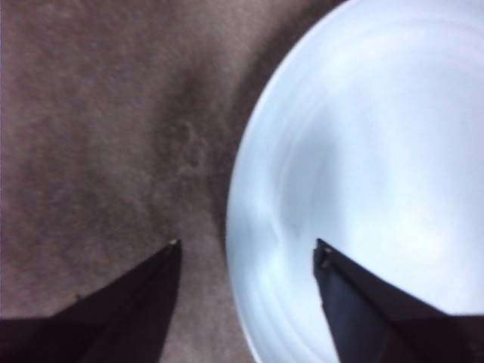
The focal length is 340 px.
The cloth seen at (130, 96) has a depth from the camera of 135 mm.
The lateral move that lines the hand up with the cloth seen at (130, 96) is 46 mm to the left.
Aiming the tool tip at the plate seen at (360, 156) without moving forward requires 50 mm to the right and 29 mm up.
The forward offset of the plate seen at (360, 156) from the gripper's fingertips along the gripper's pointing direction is 31 mm.
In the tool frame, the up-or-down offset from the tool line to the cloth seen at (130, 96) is 56 mm up.
